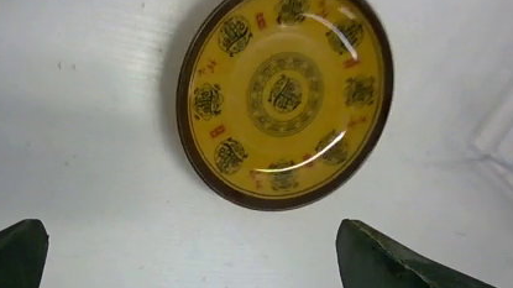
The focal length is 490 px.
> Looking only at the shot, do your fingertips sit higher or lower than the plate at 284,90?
The fingertips are lower in the shot.
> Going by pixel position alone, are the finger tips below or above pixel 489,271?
In the photo, the finger tips are above pixel 489,271.
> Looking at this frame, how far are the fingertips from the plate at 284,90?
I'd put it at 187 mm.
